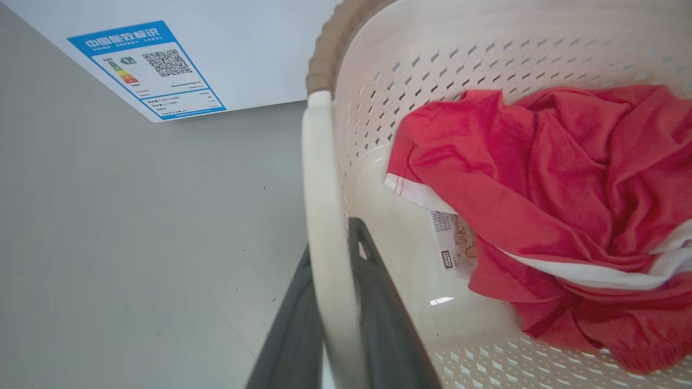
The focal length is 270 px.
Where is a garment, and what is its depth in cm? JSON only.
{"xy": [558, 168], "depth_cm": 18.8}
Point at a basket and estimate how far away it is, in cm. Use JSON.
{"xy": [407, 52], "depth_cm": 15.0}
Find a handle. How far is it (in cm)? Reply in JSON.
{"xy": [339, 39], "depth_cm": 10.3}
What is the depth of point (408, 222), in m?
0.237
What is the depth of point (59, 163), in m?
0.232
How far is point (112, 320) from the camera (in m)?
0.216
